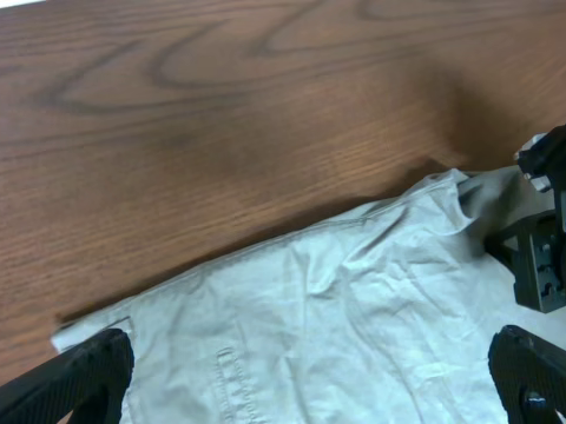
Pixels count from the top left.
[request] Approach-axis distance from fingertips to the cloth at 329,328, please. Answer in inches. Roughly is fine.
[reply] 7 in
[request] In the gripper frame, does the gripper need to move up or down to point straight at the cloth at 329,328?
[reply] down
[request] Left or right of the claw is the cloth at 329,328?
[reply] right
